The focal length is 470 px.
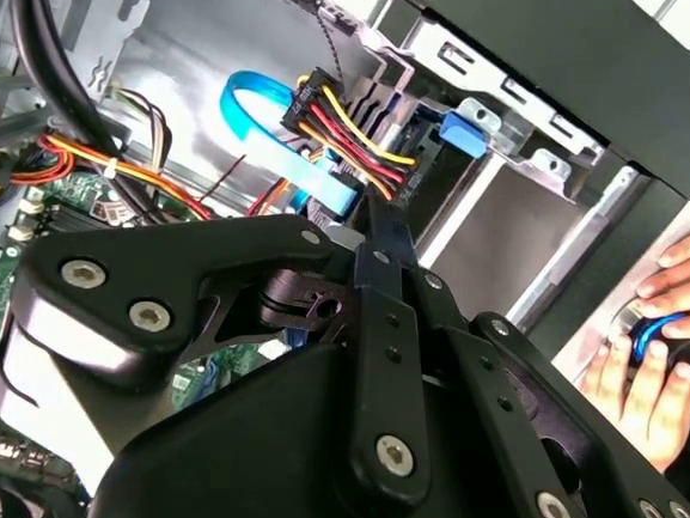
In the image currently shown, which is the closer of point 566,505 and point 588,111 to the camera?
point 566,505

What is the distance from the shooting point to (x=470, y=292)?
0.877ft

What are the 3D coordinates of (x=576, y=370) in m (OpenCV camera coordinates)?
(0.217, 0.104, 0.441)

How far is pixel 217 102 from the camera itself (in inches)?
11.94

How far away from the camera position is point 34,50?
17.2cm

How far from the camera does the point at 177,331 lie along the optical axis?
7.1cm

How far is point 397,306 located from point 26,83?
0.24 meters

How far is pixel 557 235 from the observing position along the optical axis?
20.9 cm

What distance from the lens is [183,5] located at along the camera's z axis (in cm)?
27.8

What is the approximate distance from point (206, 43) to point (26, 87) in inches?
4.04

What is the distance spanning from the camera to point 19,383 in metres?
0.07

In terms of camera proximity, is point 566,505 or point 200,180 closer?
point 566,505

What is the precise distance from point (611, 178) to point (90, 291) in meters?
0.17

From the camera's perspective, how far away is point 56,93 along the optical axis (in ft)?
0.62

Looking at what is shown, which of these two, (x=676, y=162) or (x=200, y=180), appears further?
(x=200, y=180)

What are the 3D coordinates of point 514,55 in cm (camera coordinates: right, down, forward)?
(5.3, -6.3, 14.6)

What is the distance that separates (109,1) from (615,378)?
0.45m
